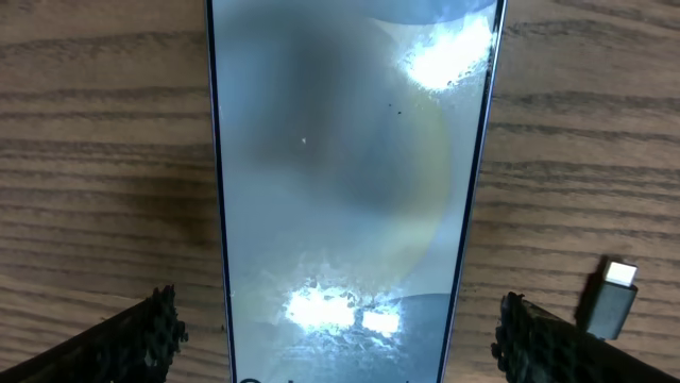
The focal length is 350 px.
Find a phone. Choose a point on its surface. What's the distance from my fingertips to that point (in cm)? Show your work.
Where the fingertips would meet: at (337, 314), depth ≈ 9.5 cm
Phone: at (353, 79), depth ≈ 9.3 cm
Forward = object depth - fingertip depth = 9.3 - 9.5 = -0.2 cm
Right of the fingertips ≈ 0.4 cm
Down from the fingertips ≈ -6.4 cm
Total distance = sqrt(forward^2 + right^2 + down^2) = sqrt((-0.2)^2 + 0.4^2 + (-6.4)^2) = 6.4 cm
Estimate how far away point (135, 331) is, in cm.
8.0
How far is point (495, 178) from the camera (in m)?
0.108
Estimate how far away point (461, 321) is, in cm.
12.5
